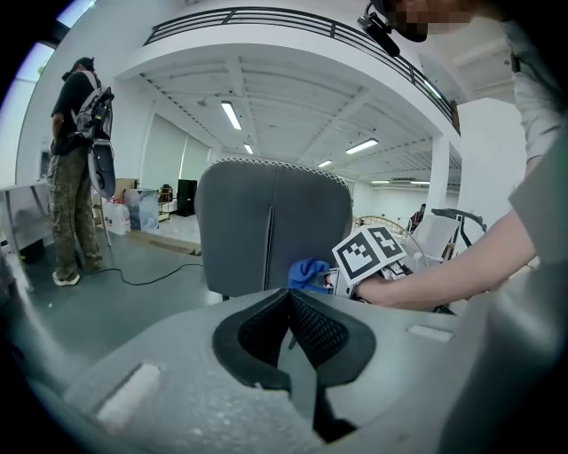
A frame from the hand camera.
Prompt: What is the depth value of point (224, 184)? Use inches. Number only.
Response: 9.0

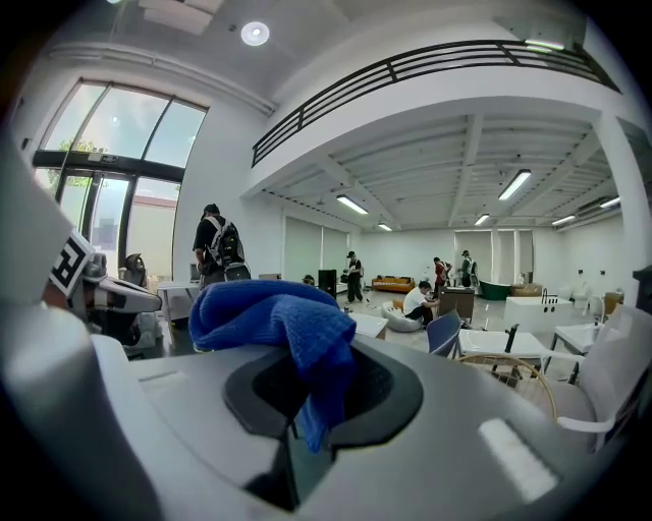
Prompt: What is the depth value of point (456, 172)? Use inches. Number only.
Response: 77.1

